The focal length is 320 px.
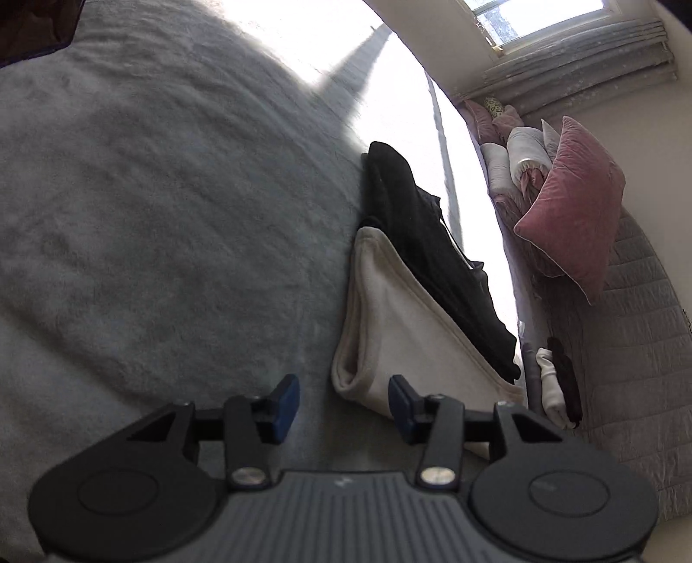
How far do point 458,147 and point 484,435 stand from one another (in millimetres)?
950

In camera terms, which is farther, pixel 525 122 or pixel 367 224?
pixel 525 122

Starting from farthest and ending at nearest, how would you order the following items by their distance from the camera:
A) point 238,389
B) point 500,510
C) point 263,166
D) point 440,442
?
point 263,166, point 238,389, point 440,442, point 500,510

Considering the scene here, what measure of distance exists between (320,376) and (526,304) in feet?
2.740

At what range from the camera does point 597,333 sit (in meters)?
0.923

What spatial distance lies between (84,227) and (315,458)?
159mm

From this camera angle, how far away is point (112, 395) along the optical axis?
9.5 centimetres

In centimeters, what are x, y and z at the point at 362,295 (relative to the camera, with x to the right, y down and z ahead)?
(1.3, -0.7, 21.3)

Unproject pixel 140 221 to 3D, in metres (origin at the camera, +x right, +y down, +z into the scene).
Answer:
(-0.092, -0.038, 0.122)

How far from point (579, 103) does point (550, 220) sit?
189.9 centimetres

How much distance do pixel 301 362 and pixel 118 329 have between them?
9.8 centimetres

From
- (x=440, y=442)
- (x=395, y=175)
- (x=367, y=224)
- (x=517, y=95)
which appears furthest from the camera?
(x=517, y=95)

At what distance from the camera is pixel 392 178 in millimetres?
300

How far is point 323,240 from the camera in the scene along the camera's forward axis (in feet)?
0.724

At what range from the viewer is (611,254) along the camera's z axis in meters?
1.074

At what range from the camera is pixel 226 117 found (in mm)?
180

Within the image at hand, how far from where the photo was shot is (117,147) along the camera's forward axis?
0.117 meters

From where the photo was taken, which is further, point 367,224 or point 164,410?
point 367,224

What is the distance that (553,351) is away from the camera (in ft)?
2.032

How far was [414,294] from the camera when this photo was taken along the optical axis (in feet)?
0.911

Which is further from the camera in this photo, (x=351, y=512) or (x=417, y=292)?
(x=417, y=292)

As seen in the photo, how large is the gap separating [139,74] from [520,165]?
45.79 inches

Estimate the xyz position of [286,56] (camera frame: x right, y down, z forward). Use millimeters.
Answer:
(-61, -268, 268)
